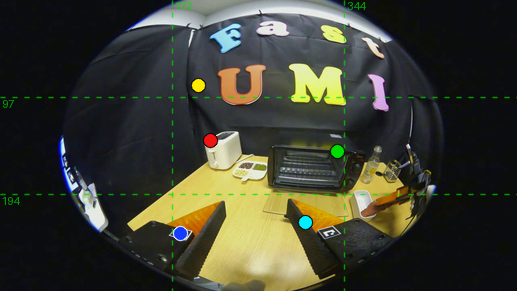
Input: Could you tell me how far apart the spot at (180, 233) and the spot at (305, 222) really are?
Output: Best guess: 3.9 in.
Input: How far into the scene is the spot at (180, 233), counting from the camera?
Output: It's roughly 2.3 in from the lens.
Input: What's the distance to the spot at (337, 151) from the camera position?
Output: That's 13.1 in.
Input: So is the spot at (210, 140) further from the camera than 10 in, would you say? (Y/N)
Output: Y
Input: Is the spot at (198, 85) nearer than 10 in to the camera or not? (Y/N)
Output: N
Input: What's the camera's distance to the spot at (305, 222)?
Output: That's 3.5 in.
